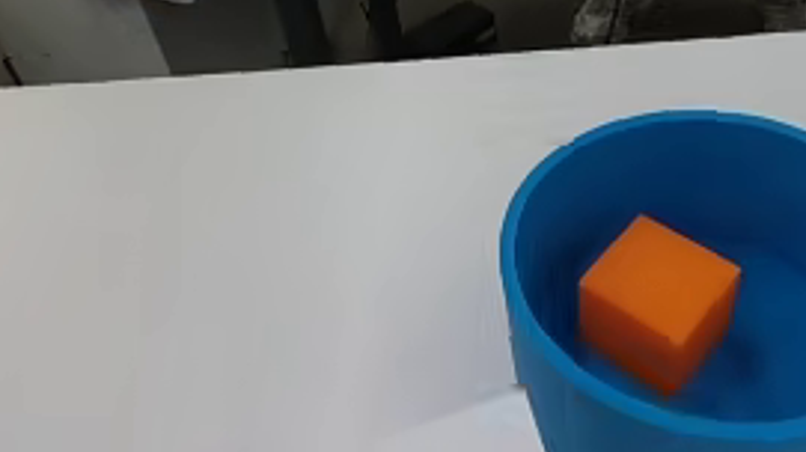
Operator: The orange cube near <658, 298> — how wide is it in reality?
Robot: 72 mm
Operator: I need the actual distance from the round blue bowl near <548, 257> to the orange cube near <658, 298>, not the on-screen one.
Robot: 55 mm
